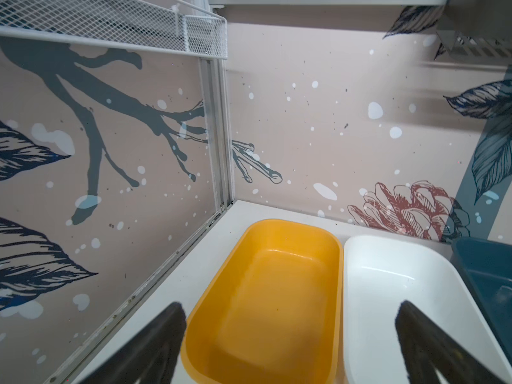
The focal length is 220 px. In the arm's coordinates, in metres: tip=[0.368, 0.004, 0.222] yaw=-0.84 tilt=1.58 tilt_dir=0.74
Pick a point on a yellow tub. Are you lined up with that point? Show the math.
Yellow tub: pixel (268, 292)
Going straight down, the gripper lands: below the image
Gap right in the image ≈ -0.016 m
Gap up in the image ≈ 0.182 m
Image right, in the arm's axes = (cos(yaw), sin(yaw)) = (cos(-0.84), sin(-0.84)) = (0.667, -0.745)
Image up, in the arm's axes = (-sin(yaw), cos(yaw)) = (0.745, 0.667)
Move = gap right · image right + gap up · image up = -0.016 · (0.667, -0.745) + 0.182 · (0.745, 0.667) = (0.125, 0.133) m
Target = tip + move = (0.368, 0.004) + (0.125, 0.133) = (0.493, 0.137) m
Length of the move = √(0.125² + 0.133²) = 0.183 m
Lined up (within 0.02 m)? 0.183 ≥ 0.02, so no
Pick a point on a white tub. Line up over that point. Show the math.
White tub: pixel (398, 282)
Going straight down, the gripper lands: below the image
Gap right in the image ≈ 0.204 m
Gap up in the image ≈ 0.201 m
Image right, in the arm's axes = (cos(yaw), sin(yaw)) = (cos(-0.84), sin(-0.84)) = (0.667, -0.745)
Image up, in the arm's axes = (-sin(yaw), cos(yaw)) = (0.745, 0.667)
Move = gap right · image right + gap up · image up = 0.204 · (0.667, -0.745) + 0.201 · (0.745, 0.667) = (0.286, -0.018) m
Target = tip + move = (0.368, 0.004) + (0.286, -0.018) = (0.654, -0.014) m
Length of the move = √(0.286² + (-0.018)²) = 0.287 m
Already lined up (within 0.02 m)? 0.287 ≥ 0.02, so no
